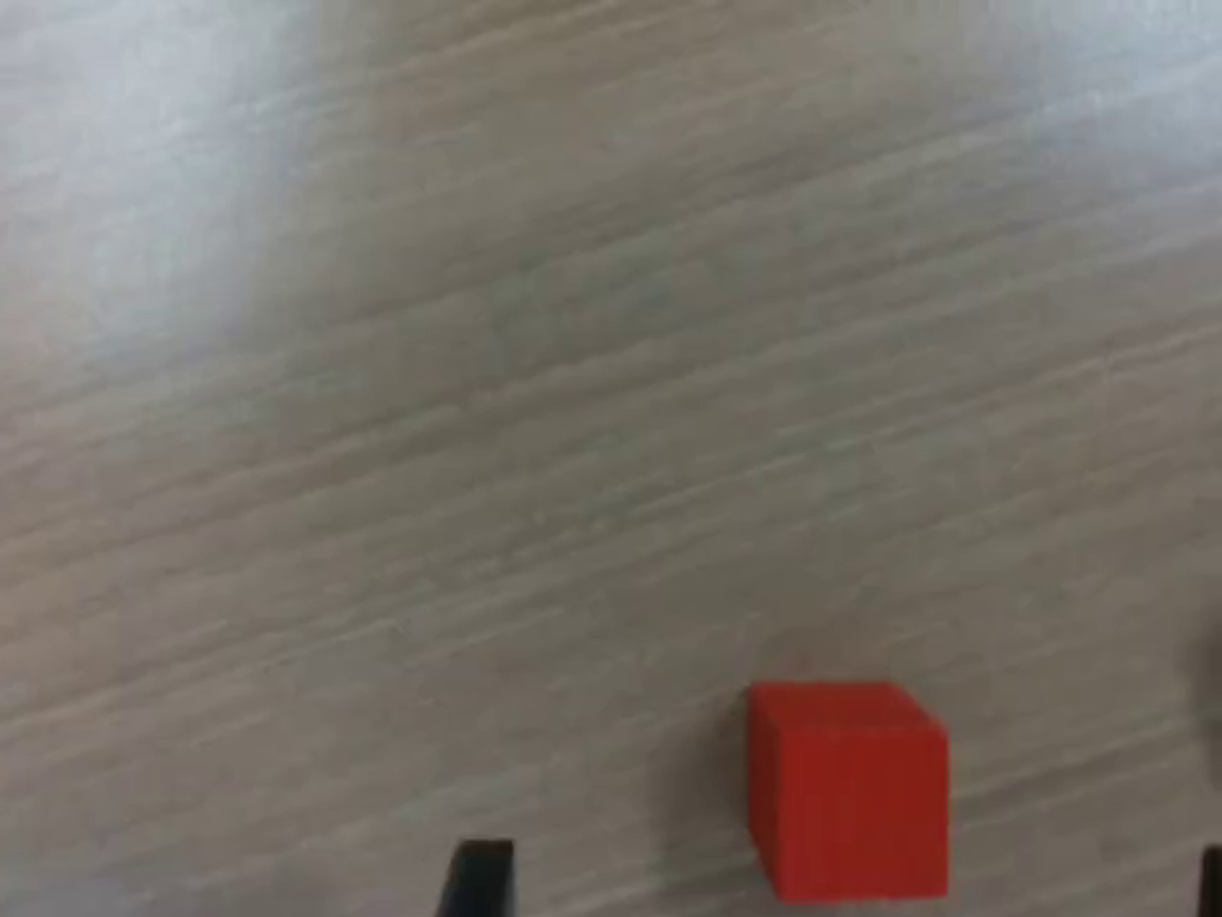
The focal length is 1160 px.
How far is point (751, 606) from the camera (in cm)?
19.4
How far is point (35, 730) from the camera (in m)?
0.188
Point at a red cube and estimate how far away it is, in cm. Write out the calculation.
Pixel: (850, 763)
Edge pixels: (751, 793), (948, 793)
Size in pixels = 948 - 751 = 197 px
True size ≈ 3.0 cm
Depth = focal length * true size / size in pixels = 1160 * 3.0 / 197 = 17.7 cm
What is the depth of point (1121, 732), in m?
0.198
